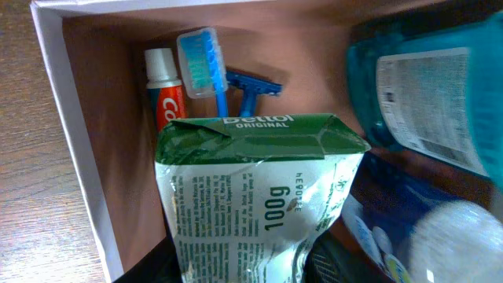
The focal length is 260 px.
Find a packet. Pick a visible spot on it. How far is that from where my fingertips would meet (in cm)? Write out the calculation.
Where the fingertips would meet: pixel (249, 232), depth ≈ 9.5 cm
Packet: pixel (255, 172), depth ≈ 6.0 cm
Ahead = object depth - fingertip depth = 6.0 - 9.5 = -3.5 cm
Right of the fingertips ≈ 0.2 cm
Down from the fingertips ≈ -2.7 cm
Total distance = sqrt(ahead^2 + right^2 + down^2) = sqrt((-3.5)^2 + 0.2^2 + (-2.7)^2) = 4.4 cm
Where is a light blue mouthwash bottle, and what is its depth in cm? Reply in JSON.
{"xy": [425, 77], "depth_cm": 11.6}
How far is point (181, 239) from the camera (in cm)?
6.5
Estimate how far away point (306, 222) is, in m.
0.07
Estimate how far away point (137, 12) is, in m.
0.09
